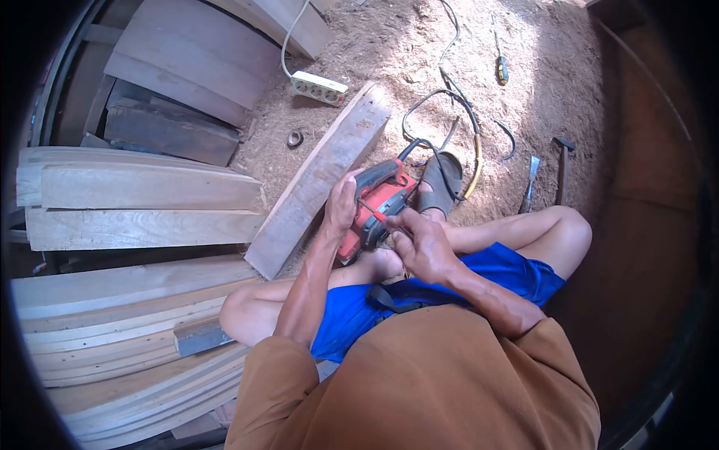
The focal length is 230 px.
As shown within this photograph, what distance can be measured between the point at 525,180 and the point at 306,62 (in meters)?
0.728

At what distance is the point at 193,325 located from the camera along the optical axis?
48.2cm

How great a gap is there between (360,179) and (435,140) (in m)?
0.271

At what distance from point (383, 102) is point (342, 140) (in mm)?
134

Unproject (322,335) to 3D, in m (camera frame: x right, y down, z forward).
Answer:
(-0.074, 0.211, 0.419)

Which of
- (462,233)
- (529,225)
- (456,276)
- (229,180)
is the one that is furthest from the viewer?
(229,180)

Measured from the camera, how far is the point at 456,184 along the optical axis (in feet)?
1.811

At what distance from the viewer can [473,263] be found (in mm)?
430

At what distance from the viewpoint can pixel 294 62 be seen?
0.548m

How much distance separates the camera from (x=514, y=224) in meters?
0.402

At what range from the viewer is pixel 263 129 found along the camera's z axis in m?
0.635

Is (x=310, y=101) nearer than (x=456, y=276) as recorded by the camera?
No

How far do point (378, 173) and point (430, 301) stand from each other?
0.265 meters

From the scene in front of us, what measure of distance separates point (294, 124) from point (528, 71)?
2.559 ft

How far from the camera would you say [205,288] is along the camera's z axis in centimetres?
51.5

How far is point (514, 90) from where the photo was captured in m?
0.479

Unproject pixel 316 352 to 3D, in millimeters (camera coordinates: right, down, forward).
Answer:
(-92, 264, 438)

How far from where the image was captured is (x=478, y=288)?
11.78 inches

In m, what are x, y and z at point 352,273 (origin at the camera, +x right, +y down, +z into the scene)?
(-0.017, 0.105, 0.535)

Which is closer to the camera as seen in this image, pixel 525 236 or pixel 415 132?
pixel 525 236

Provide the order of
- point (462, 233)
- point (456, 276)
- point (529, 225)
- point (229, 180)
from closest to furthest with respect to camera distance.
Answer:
point (456, 276)
point (529, 225)
point (462, 233)
point (229, 180)

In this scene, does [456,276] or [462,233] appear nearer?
[456,276]

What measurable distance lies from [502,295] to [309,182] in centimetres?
46.5
